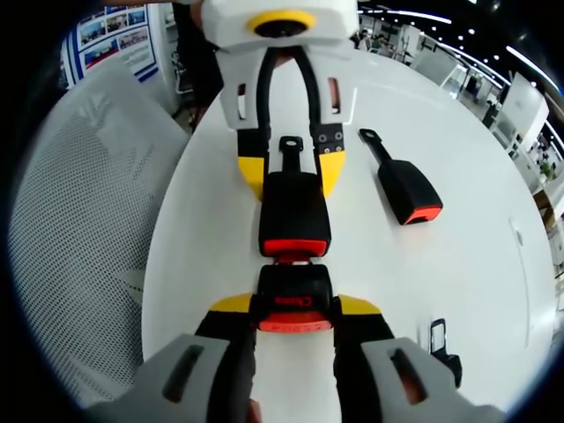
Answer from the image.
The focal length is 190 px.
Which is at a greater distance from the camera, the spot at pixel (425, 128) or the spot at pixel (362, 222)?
It's the spot at pixel (425, 128).

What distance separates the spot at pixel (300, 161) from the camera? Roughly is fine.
201 mm or so.

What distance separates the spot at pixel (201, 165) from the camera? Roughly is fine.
Somewhere near 201 mm.

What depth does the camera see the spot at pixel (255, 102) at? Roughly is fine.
Close to 109 mm.

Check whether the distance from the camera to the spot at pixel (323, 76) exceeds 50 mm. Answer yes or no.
Yes

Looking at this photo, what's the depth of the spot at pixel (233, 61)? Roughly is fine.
88 mm or so.

